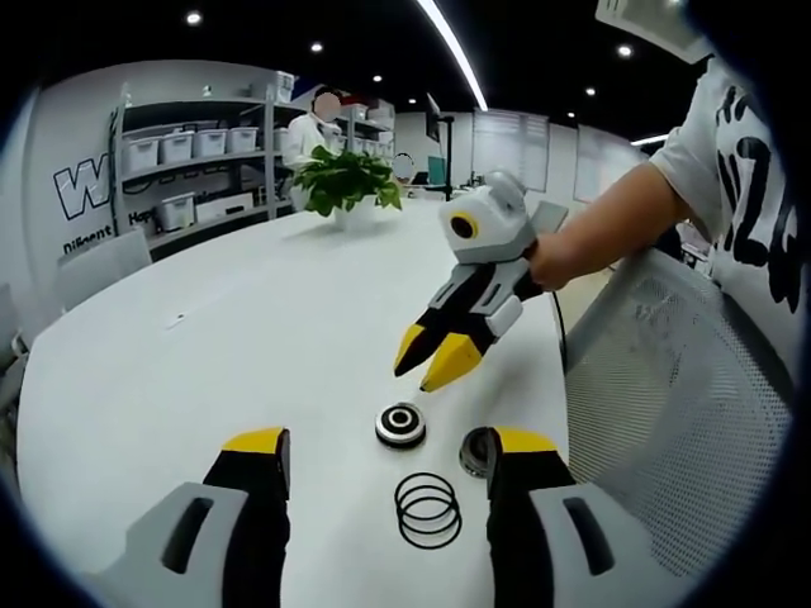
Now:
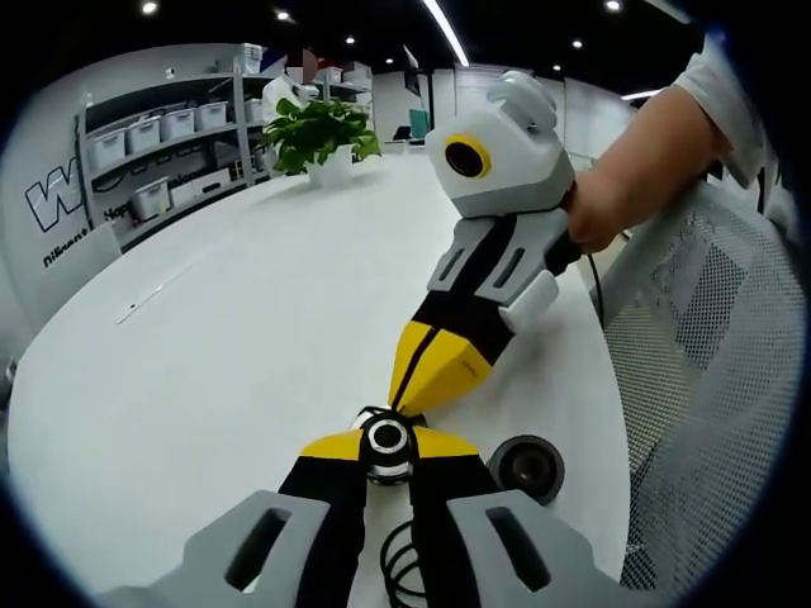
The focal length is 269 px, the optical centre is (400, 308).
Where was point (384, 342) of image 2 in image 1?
hidden
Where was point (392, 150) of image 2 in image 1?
[410, 194]
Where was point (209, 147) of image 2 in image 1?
[235, 169]
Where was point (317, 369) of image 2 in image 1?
[355, 379]
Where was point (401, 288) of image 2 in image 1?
hidden
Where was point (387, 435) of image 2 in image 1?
[400, 417]
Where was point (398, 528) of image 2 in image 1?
[410, 476]
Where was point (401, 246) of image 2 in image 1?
[415, 296]
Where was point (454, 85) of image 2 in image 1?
[472, 129]
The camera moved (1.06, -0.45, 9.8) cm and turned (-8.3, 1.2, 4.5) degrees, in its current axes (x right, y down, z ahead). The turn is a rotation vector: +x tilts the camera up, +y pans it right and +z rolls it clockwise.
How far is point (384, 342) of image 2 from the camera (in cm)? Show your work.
Same point in image 1: hidden, so can't triangulate
Estimated depth ~ 20.3 cm
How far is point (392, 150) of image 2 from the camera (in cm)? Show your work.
Same point in image 1: (410, 194)
Lens distortion: too large to triangulate
Estimated depth ~ 170.2 cm
